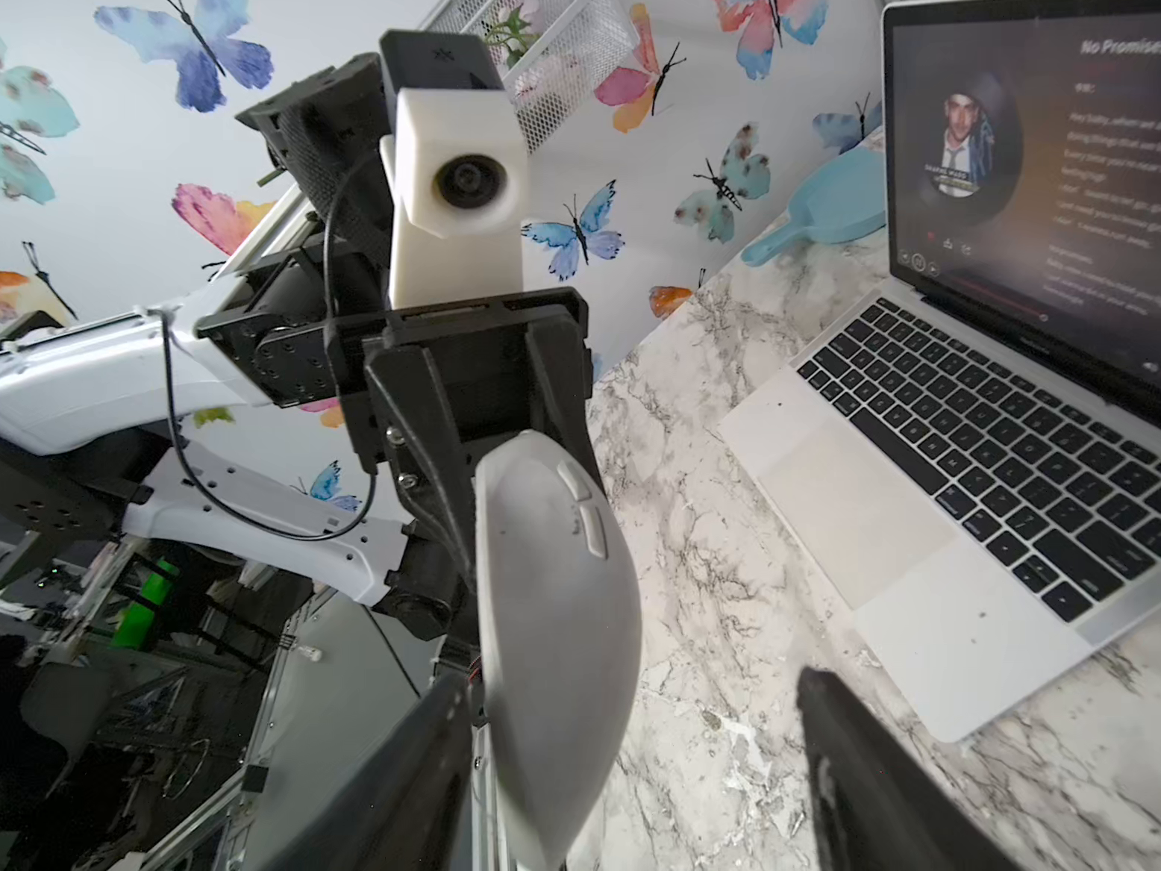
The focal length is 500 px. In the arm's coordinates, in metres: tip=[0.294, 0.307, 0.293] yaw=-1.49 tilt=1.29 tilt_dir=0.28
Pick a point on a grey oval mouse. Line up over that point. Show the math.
Grey oval mouse: at (556, 636)
Where the gripper would land: (939, 857)
Gap right in the image ~ -0.014 m
Gap up in the image ~ 0.014 m
Image right, in the arm's axes = (cos(yaw), sin(yaw)) = (cos(-1.49), sin(-1.49)) = (0.081, -0.997)
Image up, in the arm's axes = (-sin(yaw), cos(yaw)) = (0.997, 0.081)
Move = gap right * image right + gap up * image up = -0.014 * (0.081, -0.997) + 0.014 * (0.997, 0.081) = (0.013, 0.015) m
New position = tip + move = (0.294, 0.307) + (0.013, 0.015) = (0.307, 0.322) m
Length of the move = sqrt(0.013**2 + 0.015**2) = 0.01985 m
Lined up before moving (within 0.02 m)? 0.01985 < 0.02, so yes
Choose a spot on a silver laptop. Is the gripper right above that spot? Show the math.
Silver laptop: at (989, 439)
Where the gripper would land: (939, 857)
Gap right in the image ~ 0.116 m
Gap up in the image ~ 0.204 m
Image right, in the arm's axes = (cos(yaw), sin(yaw)) = (cos(-1.49), sin(-1.49)) = (0.081, -0.997)
Image up, in the arm's axes = (-sin(yaw), cos(yaw)) = (0.997, 0.081)
Move = gap right * image right + gap up * image up = 0.116 * (0.081, -0.997) + 0.204 * (0.997, 0.081) = (0.213, -0.099) m
New position = tip + move = (0.294, 0.307) + (0.213, -0.099) = (0.507, 0.208) m
Length of the move = sqrt(0.213**2 + (-0.099)**2) = 0.235 m
Lined up (within 0.02 m)? 0.235 >= 0.02, so no
